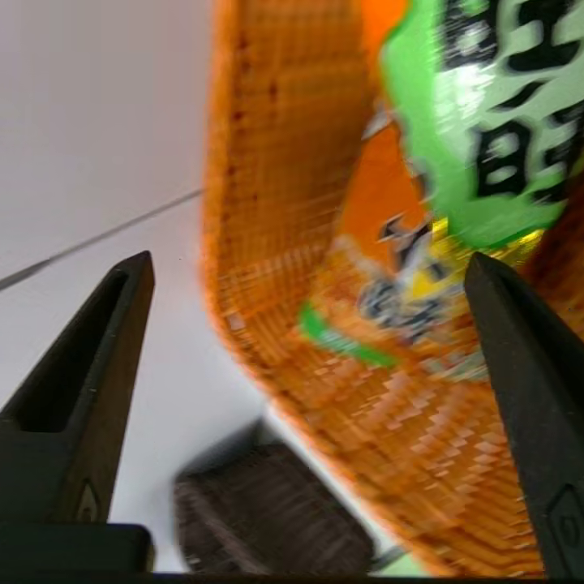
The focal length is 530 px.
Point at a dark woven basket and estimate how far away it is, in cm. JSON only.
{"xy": [266, 524], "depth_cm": 42.4}
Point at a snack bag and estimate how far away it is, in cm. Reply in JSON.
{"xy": [504, 75], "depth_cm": 11.3}
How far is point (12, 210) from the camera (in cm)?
16.3
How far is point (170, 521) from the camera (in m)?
0.581
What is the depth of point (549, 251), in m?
0.189
